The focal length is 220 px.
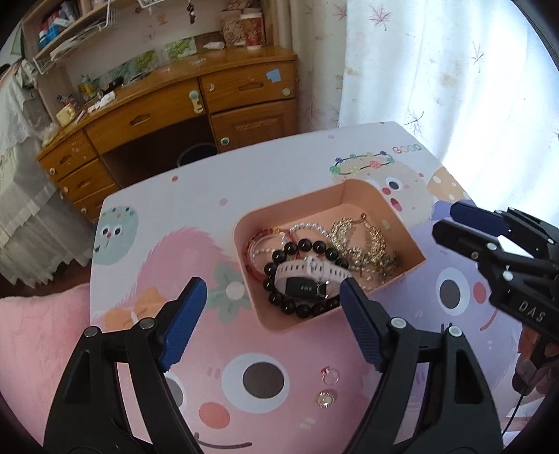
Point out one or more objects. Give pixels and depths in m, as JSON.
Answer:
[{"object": "pale watch", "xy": [314, 274], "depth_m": 0.177}, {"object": "rounded pink box", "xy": [363, 196], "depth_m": 0.261}, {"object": "glossy cartoon-print table", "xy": [147, 210], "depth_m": 0.311}]

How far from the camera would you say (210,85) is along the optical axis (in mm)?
618

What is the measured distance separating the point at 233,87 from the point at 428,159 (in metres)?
0.65

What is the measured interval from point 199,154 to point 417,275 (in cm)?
116.3

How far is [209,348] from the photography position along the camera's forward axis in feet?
0.64

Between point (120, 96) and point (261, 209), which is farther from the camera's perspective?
point (120, 96)

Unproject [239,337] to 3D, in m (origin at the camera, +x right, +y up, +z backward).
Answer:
(-0.036, -0.127, -0.202)

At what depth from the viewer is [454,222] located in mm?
110

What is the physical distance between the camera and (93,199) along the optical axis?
790 mm

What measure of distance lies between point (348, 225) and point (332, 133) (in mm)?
222

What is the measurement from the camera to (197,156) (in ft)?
3.65

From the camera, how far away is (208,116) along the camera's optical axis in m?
0.72

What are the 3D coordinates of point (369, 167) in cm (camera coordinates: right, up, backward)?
(16.4, 8.9, -33.5)

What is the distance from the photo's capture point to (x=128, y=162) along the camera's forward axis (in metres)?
0.87

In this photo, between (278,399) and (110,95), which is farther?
(110,95)

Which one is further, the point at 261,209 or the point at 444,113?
the point at 444,113

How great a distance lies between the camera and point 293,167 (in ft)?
1.12

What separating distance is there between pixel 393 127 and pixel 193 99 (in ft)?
2.11
